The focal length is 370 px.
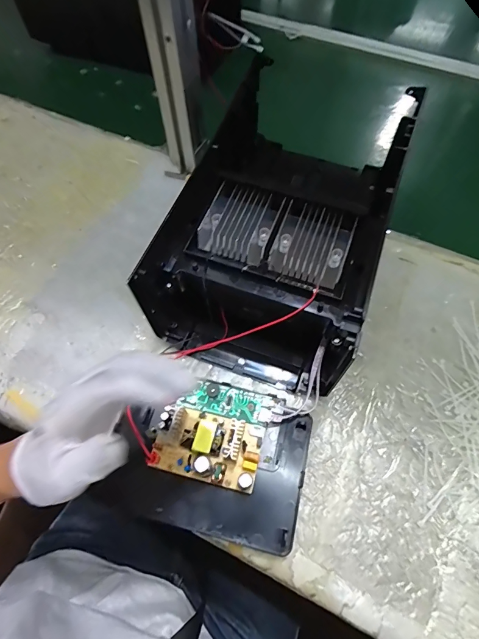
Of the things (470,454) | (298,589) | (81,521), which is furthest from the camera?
(81,521)

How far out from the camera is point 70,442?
0.227 m

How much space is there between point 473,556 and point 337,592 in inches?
4.95

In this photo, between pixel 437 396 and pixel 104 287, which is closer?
pixel 437 396

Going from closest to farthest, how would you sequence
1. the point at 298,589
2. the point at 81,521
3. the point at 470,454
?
the point at 298,589, the point at 470,454, the point at 81,521

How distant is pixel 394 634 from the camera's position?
0.304 m

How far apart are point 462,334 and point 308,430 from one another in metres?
0.215

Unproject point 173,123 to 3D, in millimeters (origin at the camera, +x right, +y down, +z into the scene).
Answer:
(-85, -256, 482)

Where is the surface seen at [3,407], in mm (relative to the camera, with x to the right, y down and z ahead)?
(-249, 93, 394)

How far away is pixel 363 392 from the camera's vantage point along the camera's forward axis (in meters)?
0.397

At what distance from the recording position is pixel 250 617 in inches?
18.28

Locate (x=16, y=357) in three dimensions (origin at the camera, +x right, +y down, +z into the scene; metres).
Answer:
(-0.250, 0.043, 0.419)

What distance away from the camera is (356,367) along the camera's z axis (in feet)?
1.343

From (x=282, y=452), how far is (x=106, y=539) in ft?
1.021

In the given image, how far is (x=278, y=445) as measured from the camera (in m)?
0.359

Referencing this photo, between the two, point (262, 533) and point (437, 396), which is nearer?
point (262, 533)

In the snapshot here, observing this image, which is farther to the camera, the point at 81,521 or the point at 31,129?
the point at 31,129

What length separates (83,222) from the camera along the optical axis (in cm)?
51.6

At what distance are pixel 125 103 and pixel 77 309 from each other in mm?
494

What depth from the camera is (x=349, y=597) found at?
31.6cm

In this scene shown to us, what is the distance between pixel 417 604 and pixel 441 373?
21.4 cm

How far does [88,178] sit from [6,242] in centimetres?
14.4

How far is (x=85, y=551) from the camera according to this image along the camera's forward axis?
46.7 centimetres
